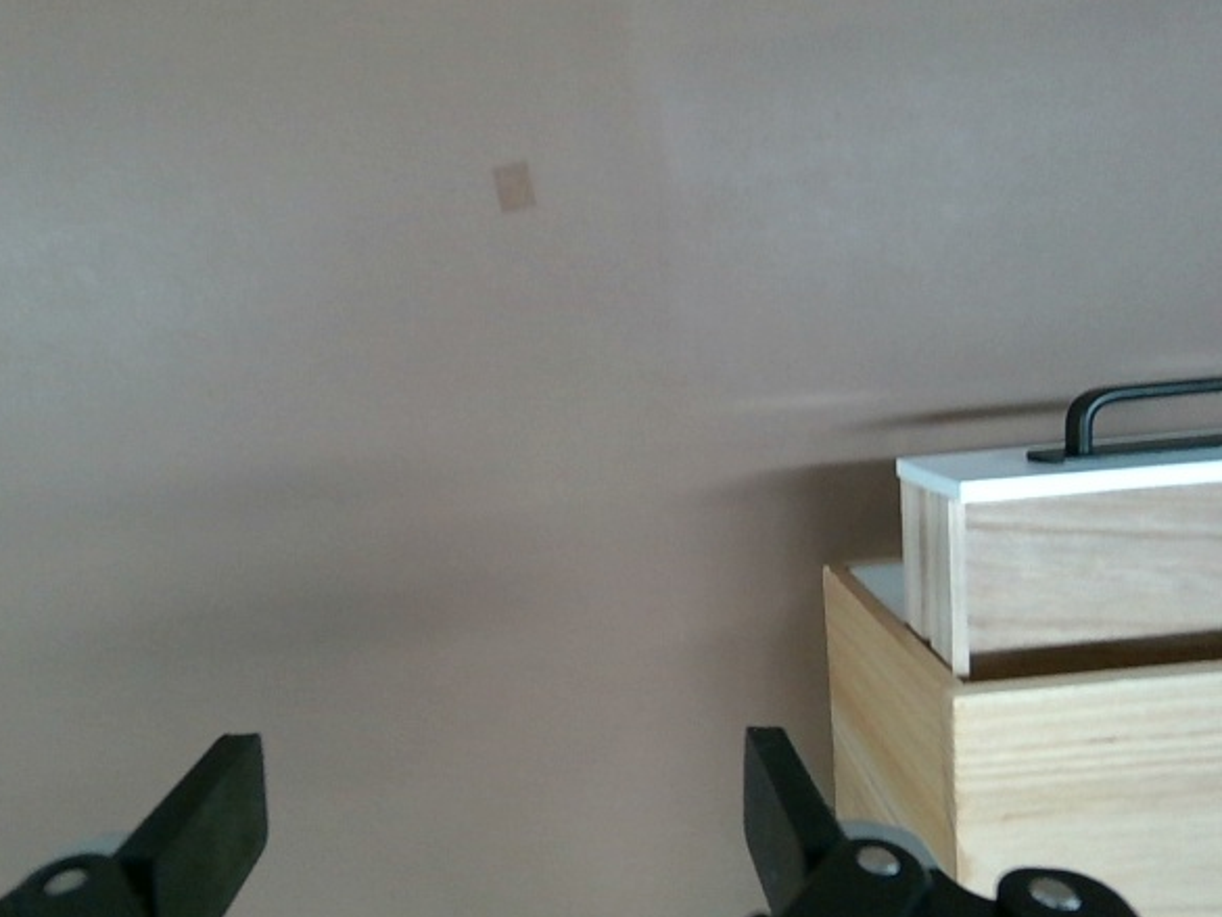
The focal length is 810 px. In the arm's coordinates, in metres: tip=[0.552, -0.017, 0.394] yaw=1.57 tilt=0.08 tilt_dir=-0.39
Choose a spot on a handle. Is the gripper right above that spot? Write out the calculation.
Handle: at (1093, 400)
Spot straight below the gripper: (562, 436)
Offset right in the image ≈ 0.263 m
Offset up in the image ≈ 0.039 m
Image right, in the arm's axes = (cos(yaw), sin(yaw)) = (cos(1.57), sin(1.57)) = (0.001, 1.000)
Image up, in the arm's axes = (-sin(yaw), cos(yaw)) = (-1.000, 0.001)
Move = offset right · image right + offset up · image up = 0.263 · (0.001, 1.000) + 0.039 · (-1.000, 0.001) = (-0.039, 0.263) m
Target = tip + move = (0.552, -0.017) + (-0.039, 0.263) = (0.513, 0.246) m
Distance to move = √((-0.039)² + 0.263²) = 0.266 m
Lined up (within 0.02 m)? 0.266 ≥ 0.02, so no
